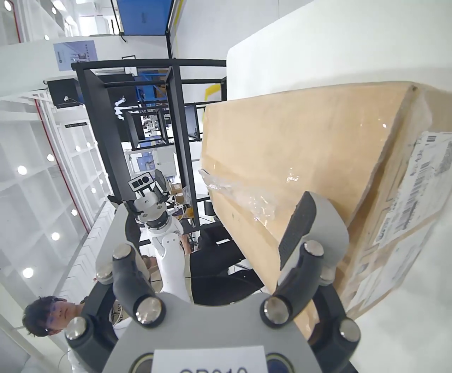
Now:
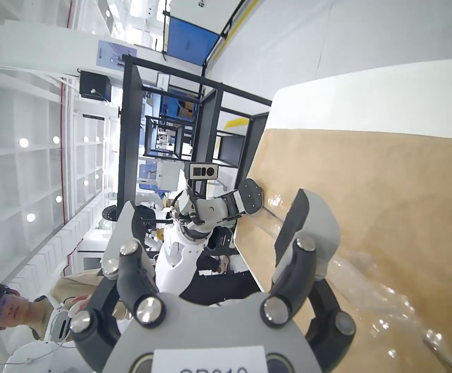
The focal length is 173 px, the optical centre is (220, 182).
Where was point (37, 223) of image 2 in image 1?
[63, 239]
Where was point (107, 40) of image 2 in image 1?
[61, 41]
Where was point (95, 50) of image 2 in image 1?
[53, 56]
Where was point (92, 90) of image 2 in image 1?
[65, 98]
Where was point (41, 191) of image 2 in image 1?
[56, 208]
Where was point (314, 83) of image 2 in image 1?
[256, 36]
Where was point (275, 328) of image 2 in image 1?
on the gripper
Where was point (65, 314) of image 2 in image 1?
hidden
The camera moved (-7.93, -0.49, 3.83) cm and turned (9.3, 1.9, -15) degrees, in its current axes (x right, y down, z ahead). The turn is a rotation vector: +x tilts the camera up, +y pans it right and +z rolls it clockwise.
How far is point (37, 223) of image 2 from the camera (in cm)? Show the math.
Same point in image 1: (63, 239)
Lens distortion: too large to triangulate
Depth ~ 347.1 cm
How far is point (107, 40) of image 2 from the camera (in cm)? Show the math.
Same point in image 1: (61, 41)
Lens distortion: too large to triangulate
Depth ~ 232.1 cm
